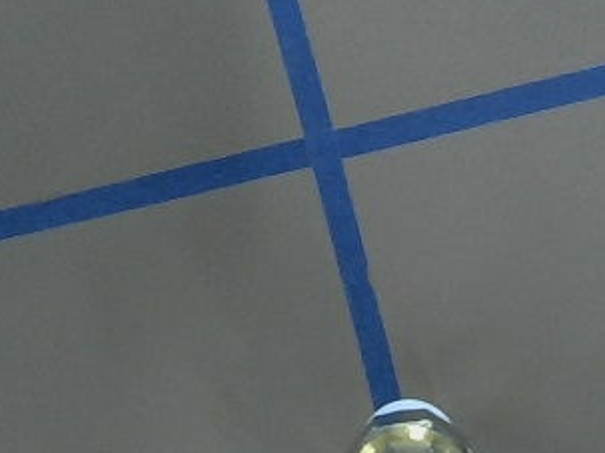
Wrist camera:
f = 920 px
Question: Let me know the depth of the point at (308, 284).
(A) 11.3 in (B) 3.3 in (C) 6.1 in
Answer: A

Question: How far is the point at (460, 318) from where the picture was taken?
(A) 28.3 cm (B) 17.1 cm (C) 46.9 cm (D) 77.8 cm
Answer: A

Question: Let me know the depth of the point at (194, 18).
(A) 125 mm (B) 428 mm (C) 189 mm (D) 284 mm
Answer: D

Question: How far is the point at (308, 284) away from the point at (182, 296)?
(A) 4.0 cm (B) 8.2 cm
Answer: A

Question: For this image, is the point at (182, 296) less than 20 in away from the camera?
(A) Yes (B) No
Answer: A

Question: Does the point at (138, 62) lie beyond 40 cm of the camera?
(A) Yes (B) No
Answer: B

